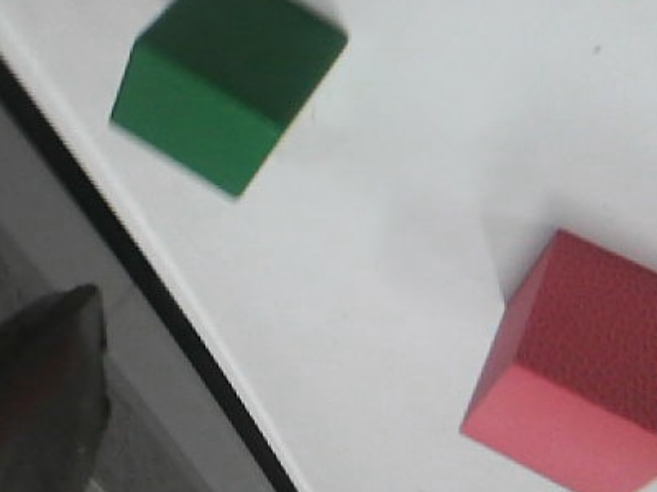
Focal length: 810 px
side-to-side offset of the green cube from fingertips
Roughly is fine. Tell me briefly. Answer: 4 cm to the left or so.
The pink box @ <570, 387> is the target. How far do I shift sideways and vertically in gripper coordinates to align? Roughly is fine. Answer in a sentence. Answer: It's 6 cm to the right and 8 cm down in the gripper's frame.
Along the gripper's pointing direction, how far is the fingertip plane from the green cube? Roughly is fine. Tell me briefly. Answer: 13 cm in the pointing direction.
